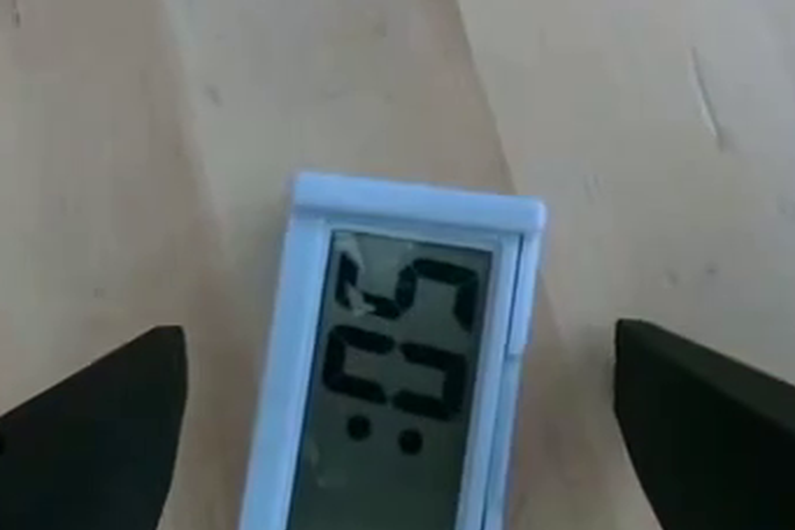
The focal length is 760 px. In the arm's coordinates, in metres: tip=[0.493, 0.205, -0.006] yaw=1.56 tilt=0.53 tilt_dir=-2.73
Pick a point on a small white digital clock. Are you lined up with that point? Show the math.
Small white digital clock: at (398, 414)
Going straight down, the gripper lands at: (421, 363)
Gap right in the image: about -0.001 m
Gap up in the image: about -0.006 m
Image right, in the arm's axes = (cos(yaw), sin(yaw)) = (cos(1.56), sin(1.56)) = (0.011, 1.000)
Image up, in the arm's axes = (-sin(yaw), cos(yaw)) = (-1.000, 0.011)
Move = gap right * image right + gap up * image up = -0.001 * (0.011, 1.000) + (-0.006) * (-1.000, 0.011) = (0.006, -0.001) m
Target = tip + move = (0.493, 0.205) + (0.006, -0.001) = (0.499, 0.204) m
Distance to move = sqrt(0.006^2 + (-0.001)^2) = 0.006 m
Lined up (within 0.02 m)? 0.006 < 0.02, so yes
